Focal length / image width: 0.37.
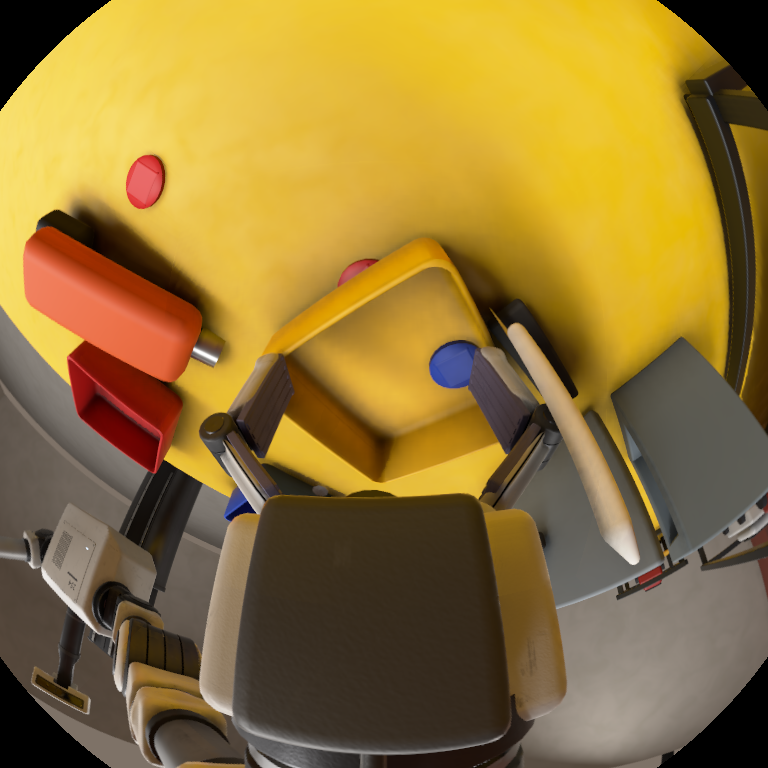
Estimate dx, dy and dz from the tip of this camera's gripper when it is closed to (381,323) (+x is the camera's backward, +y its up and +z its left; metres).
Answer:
(-0.029, 0.027, 0.000)

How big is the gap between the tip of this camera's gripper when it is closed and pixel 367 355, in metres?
0.046

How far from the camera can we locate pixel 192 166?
0.104 meters

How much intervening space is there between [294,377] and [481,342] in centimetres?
12.2

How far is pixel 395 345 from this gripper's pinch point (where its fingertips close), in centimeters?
4.3

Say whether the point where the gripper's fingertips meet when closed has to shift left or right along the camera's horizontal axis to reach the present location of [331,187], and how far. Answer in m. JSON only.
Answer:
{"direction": "left", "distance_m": 0.026}

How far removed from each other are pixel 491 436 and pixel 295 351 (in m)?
0.142

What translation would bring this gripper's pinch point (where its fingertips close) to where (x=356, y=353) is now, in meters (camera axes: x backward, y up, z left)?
(-0.043, 0.011, 0.016)

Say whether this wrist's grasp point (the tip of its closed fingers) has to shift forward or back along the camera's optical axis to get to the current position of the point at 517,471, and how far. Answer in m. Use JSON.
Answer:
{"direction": "back", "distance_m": 0.061}

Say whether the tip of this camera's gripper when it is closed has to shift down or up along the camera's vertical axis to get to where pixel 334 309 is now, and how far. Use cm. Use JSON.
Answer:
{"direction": "up", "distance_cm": 2.5}

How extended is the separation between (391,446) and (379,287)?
0.150 m

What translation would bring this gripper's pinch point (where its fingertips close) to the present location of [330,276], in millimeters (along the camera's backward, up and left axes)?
(-18, 54, 30)

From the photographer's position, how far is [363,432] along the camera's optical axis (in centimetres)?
22.5

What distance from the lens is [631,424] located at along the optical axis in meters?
0.171

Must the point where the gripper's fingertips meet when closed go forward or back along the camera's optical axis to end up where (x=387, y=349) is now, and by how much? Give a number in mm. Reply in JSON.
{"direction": "forward", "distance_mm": 41}

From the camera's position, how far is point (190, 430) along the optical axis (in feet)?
0.836

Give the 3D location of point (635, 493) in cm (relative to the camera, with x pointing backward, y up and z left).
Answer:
(-13.8, -8.0, -18.3)

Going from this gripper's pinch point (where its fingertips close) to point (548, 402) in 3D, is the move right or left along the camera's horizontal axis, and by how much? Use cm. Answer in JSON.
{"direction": "right", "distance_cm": 5.1}

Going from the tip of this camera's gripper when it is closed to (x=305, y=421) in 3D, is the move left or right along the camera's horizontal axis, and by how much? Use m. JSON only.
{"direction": "left", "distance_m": 0.047}

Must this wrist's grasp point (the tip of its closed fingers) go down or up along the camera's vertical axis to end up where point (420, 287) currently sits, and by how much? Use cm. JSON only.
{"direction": "up", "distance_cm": 4.5}
